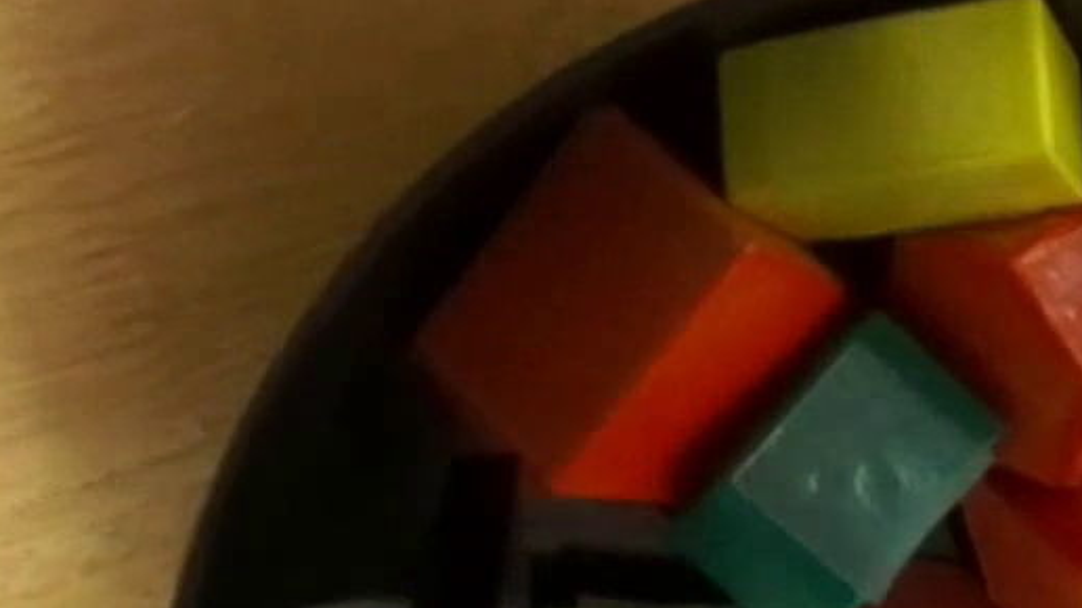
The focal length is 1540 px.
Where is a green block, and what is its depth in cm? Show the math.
Location: (862, 462)
Opposite edges: (738, 604), (944, 372)
Apparent span = sqrt((944 - 738)**2 + (604 - 372)**2) = 310 px
Physical span ~ 3.8 cm
Distance from the camera = focal length * physical span / apparent span = 1540 * 3.8 / 310 = 18.9 cm
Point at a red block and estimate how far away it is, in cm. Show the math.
Location: (619, 332)
Opposite edges: (496, 233), (742, 423)
Apparent span = sqrt((742 - 496)**2 + (423 - 233)**2) = 311 px
Physical span ~ 3.7 cm
Distance from the camera = focal length * physical span / apparent span = 1540 * 3.7 / 311 = 18.3 cm
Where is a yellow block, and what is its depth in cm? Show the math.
Location: (898, 116)
Opposite edges: (884, 18), (918, 227)
Apparent span = sqrt((918 - 884)**2 + (227 - 18)**2) = 212 px
Physical span ~ 2.4 cm
Distance from the camera = focal length * physical span / apparent span = 1540 * 2.4 / 212 = 17.4 cm
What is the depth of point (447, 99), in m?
0.21
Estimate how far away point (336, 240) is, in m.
0.21
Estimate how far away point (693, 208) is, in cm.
17.1
